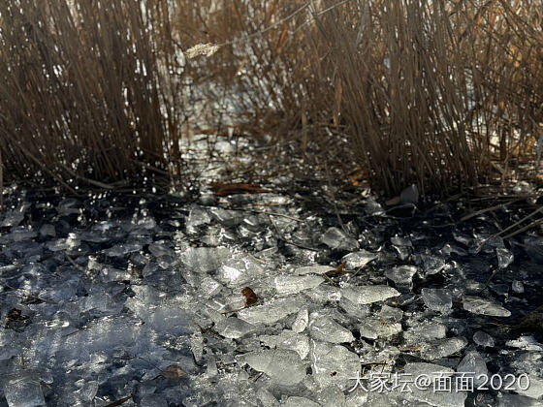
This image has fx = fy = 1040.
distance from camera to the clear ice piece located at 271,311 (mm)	2306
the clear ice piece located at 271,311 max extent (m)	0.15
